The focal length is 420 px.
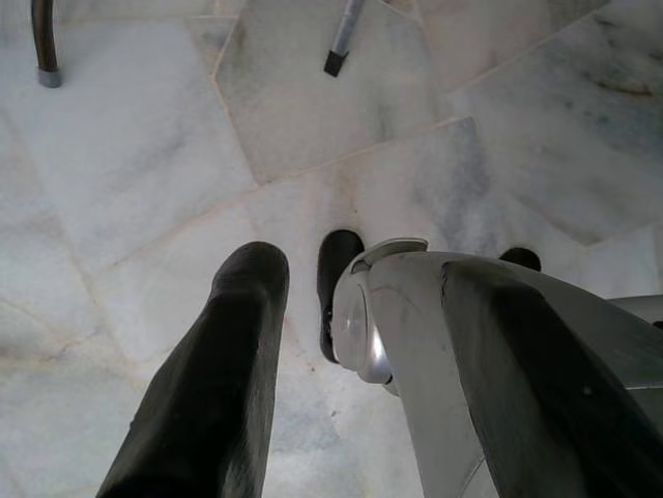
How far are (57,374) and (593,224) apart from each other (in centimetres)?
84.4

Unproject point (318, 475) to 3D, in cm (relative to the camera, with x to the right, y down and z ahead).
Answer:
(-2.6, 35.0, 65.1)

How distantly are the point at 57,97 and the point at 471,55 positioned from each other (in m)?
0.604

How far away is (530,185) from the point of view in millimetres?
638

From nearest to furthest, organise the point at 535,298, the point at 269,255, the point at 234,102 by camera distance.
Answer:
1. the point at 535,298
2. the point at 269,255
3. the point at 234,102

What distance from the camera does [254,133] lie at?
0.611 meters

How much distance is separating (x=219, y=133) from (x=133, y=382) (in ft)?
1.289

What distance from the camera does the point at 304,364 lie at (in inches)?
25.12

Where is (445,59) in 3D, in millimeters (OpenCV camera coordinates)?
(164, -281, 619)

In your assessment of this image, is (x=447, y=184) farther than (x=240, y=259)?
Yes

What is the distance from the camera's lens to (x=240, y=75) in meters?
0.604

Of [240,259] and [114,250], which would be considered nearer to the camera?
[240,259]

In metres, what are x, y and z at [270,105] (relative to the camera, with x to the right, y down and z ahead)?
(-0.093, -0.210, 0.609)

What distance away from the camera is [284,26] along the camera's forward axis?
0.601 meters

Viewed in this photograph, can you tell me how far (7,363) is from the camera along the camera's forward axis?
2.038 feet

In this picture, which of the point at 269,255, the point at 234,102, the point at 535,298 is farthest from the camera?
the point at 234,102

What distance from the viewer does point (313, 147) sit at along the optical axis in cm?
61.7

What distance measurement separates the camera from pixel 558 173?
63.8 cm

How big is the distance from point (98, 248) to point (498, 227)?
1.962 ft

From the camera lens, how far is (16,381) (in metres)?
0.623

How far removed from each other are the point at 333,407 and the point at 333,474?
0.108m

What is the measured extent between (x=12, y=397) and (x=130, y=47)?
1.783ft

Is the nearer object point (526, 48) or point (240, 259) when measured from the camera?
point (240, 259)
